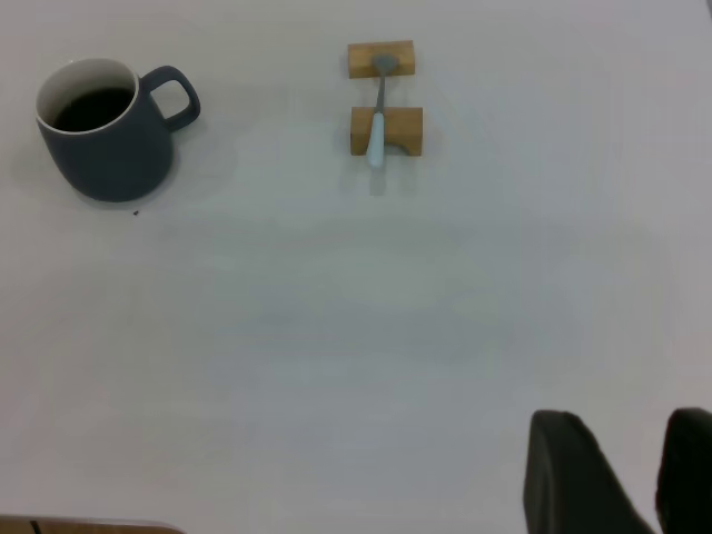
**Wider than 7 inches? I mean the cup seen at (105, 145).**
No

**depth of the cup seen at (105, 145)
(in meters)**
Approximately 0.514 meters

